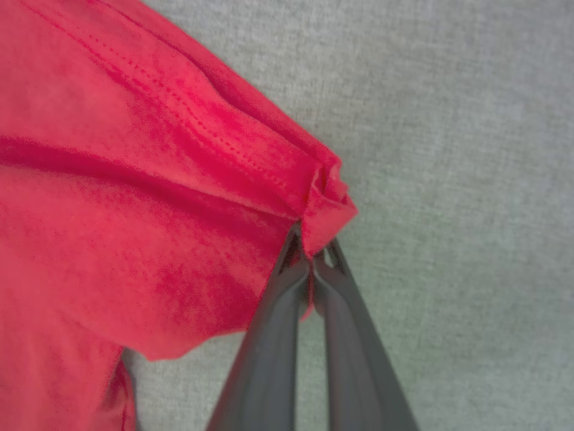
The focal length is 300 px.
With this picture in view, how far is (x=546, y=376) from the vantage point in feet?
0.379

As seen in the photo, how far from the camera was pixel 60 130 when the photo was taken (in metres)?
0.099

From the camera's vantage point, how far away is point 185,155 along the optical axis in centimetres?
10.0

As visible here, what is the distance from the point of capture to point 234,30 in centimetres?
9.4

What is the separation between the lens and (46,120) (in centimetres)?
9.9

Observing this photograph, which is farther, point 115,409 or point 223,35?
point 115,409

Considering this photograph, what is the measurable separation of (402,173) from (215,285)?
0.077m

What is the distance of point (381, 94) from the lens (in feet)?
0.321

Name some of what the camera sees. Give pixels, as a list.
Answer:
- stitched hem (325, 197)

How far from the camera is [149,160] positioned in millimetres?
100

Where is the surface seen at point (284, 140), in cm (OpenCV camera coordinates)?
(-0.1, -2.5, 9.6)

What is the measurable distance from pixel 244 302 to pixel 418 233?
68mm

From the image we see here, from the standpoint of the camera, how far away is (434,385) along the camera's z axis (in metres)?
0.115

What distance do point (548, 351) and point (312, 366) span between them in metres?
0.102

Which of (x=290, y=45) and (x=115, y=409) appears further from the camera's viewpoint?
(x=115, y=409)

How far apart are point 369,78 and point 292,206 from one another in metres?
0.051

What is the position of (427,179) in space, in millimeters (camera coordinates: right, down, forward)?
(51, -13, 102)
